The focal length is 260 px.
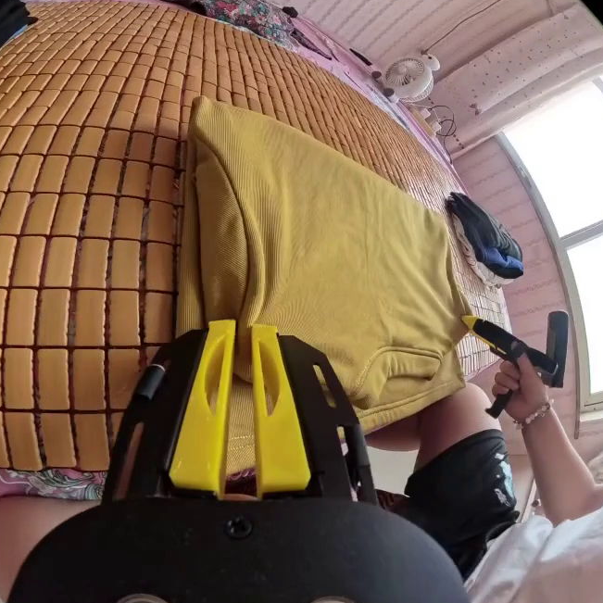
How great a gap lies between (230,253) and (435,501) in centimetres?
46.4

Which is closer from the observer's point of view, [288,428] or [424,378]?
[288,428]

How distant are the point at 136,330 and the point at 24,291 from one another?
0.282 ft

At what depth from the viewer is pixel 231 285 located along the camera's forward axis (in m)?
0.170

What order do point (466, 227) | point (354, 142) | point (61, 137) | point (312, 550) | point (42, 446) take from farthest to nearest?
point (466, 227)
point (354, 142)
point (61, 137)
point (42, 446)
point (312, 550)

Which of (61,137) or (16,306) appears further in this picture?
(61,137)

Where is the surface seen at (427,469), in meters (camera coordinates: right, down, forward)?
(0.240, 0.288, 0.384)

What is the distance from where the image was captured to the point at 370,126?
22.94 inches

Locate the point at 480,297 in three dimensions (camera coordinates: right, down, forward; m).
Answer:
(0.553, -0.020, 0.713)

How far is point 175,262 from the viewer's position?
0.178 metres

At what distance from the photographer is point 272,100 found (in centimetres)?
35.8

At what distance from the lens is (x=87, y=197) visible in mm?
146

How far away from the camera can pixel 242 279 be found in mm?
169

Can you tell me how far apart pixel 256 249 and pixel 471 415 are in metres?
0.521

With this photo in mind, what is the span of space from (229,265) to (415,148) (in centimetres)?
93.9

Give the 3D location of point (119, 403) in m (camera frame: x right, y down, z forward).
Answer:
(-0.111, 0.063, 0.126)

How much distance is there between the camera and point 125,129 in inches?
7.05

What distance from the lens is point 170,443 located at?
0.059 meters

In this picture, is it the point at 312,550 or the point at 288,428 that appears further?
the point at 288,428

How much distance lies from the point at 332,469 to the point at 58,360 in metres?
0.164

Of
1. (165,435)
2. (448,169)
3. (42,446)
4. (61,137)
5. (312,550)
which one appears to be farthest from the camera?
(448,169)

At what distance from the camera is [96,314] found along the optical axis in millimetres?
133

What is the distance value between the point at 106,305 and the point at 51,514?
0.547 feet
